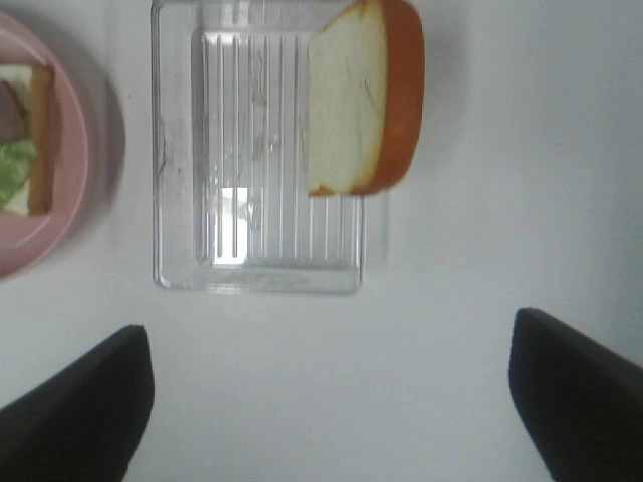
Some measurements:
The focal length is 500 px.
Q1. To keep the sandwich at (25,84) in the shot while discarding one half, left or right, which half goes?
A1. Right.

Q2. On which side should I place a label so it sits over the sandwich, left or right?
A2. Left.

